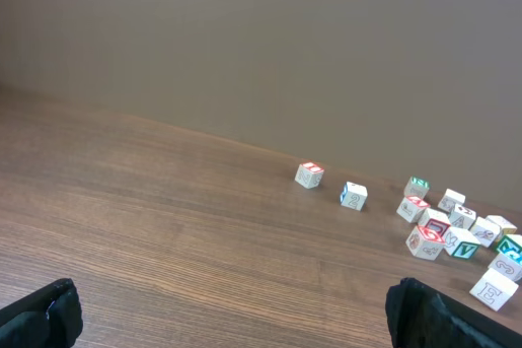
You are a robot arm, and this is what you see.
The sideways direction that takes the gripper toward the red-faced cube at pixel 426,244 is right.
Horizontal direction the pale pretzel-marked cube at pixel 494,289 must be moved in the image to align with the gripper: left.
